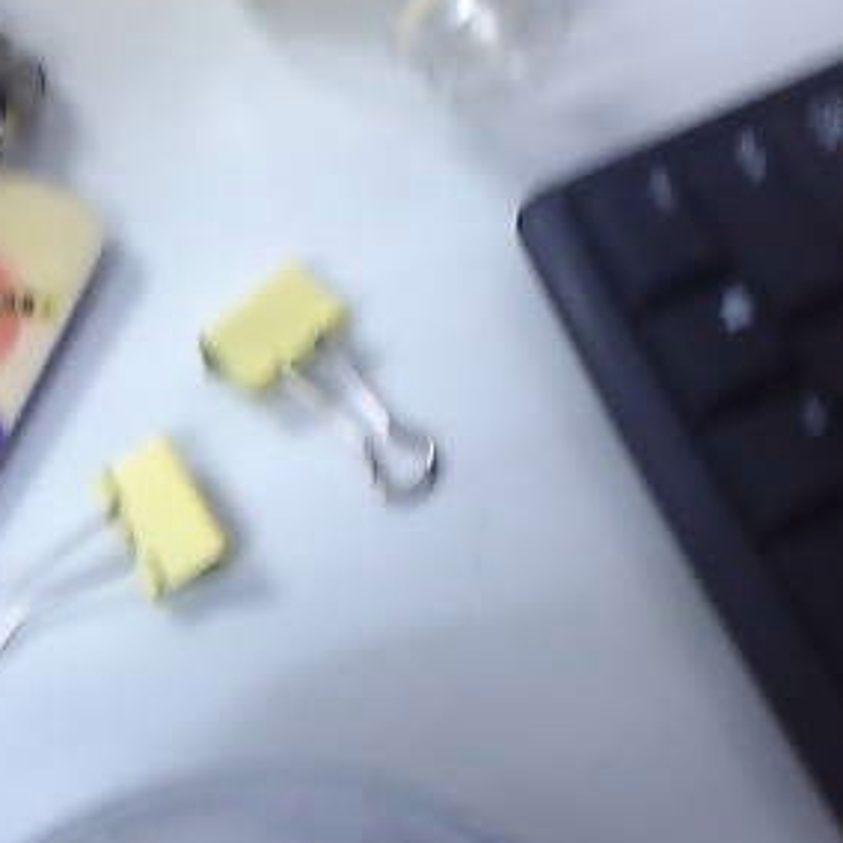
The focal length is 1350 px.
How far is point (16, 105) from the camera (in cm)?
27.3
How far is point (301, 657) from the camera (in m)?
0.24
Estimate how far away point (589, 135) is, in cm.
29.0
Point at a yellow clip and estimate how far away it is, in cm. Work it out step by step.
Position in the image: (283, 336)
Edge pixels: (245, 304), (429, 489)
Size in the image = sqrt((429 - 245)^2 + (489 - 304)^2) = 261 px
True size: about 5.0 cm
Distance from the camera = focal length * true size / size in the image = 1350 * 5.0 / 261 = 25.9 cm
